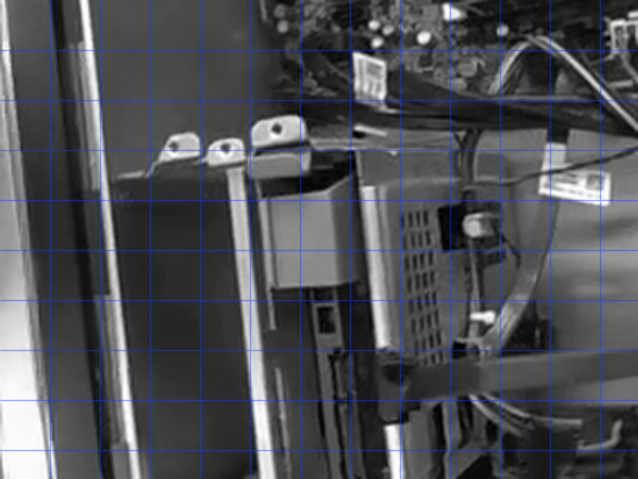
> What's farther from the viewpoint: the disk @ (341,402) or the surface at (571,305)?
The surface at (571,305).
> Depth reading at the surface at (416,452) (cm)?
Approx. 27.0 centimetres.
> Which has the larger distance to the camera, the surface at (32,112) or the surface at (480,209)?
The surface at (480,209).
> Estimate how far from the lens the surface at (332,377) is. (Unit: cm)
Approx. 25.8 centimetres.
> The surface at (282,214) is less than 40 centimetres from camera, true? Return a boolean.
True
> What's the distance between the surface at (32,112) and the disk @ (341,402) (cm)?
Approx. 12.6 centimetres.
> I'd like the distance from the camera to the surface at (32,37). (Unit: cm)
Approx. 27.3 centimetres.
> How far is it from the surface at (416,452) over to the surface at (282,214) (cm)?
Approx. 8.2 centimetres.
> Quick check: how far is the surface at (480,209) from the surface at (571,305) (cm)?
Approx. 8.4 centimetres.
